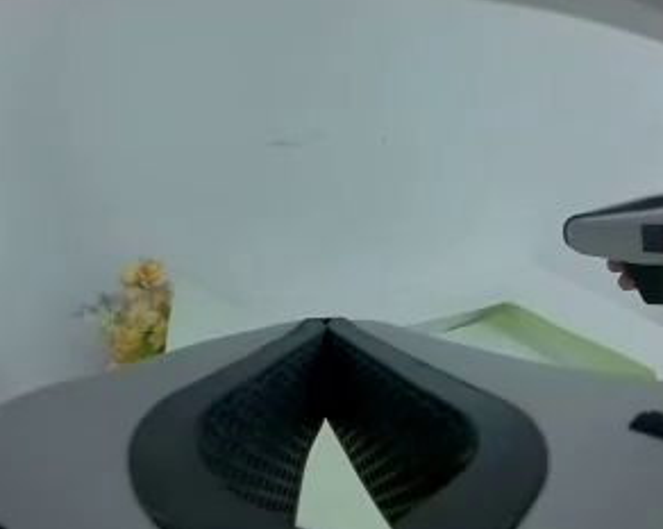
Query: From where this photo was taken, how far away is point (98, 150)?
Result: 47.1 cm
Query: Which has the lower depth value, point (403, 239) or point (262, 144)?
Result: point (262, 144)
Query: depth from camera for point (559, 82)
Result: 60.3 cm
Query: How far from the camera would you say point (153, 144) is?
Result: 48.6 cm
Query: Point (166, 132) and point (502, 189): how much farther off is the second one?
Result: 17.6 cm
